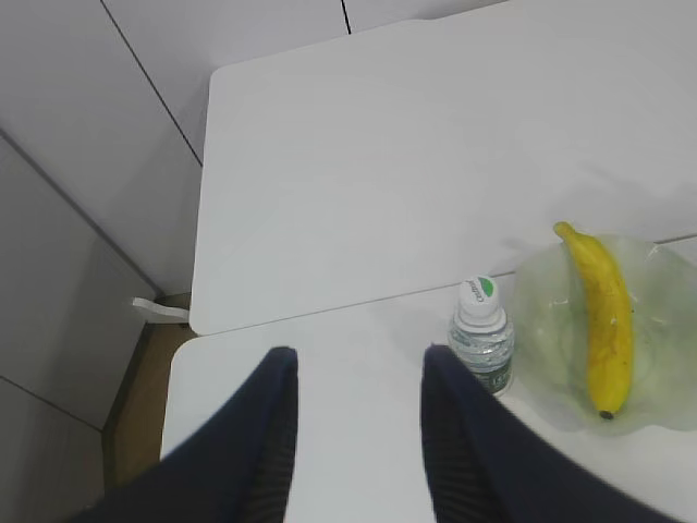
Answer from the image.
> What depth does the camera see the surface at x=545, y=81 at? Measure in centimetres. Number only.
84.6
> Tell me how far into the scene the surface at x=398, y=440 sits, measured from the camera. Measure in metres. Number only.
0.557
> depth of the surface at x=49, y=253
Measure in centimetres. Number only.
123.1
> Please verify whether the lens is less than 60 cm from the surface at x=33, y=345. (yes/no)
No.
